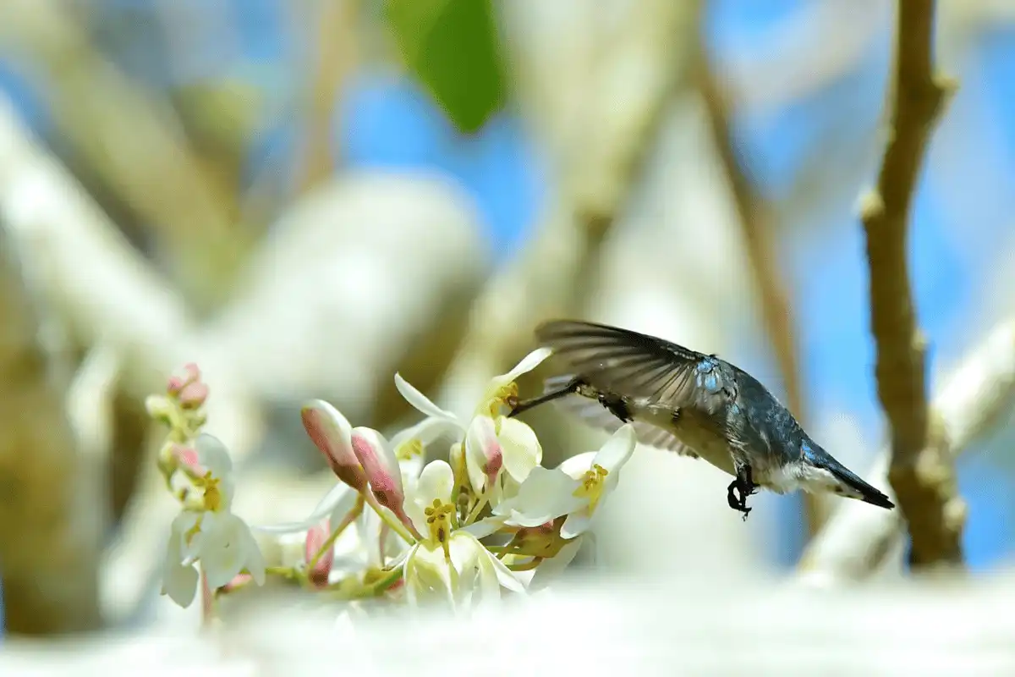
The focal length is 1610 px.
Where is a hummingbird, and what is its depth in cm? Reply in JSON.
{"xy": [691, 411], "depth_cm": 23.5}
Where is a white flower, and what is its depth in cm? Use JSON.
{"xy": [209, 528], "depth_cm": 20.6}
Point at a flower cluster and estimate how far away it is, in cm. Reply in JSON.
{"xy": [396, 503], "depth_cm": 20.2}
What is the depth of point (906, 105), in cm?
23.6
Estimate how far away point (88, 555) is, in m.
0.31
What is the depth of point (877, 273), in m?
0.25
